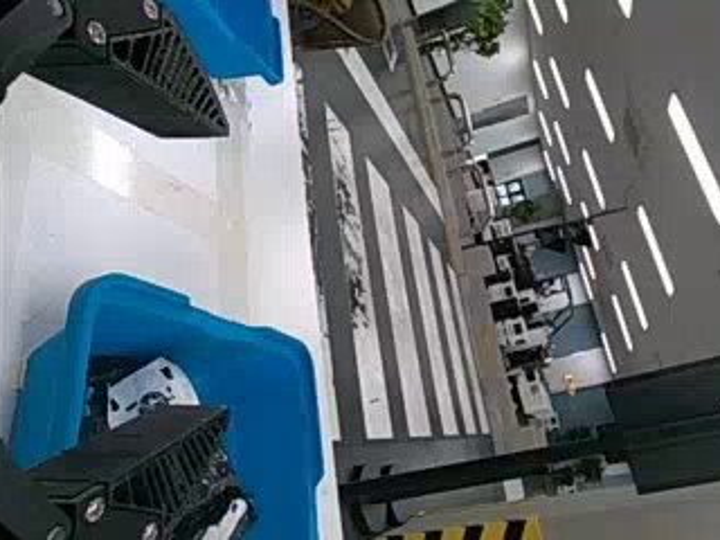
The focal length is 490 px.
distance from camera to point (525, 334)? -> roughly 9.24 metres
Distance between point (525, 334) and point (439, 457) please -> roughly 6.05 metres
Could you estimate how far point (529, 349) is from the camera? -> roughly 9.33 metres
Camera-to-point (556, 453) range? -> roughly 1.42 metres
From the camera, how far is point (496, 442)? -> roughly 6.44 metres
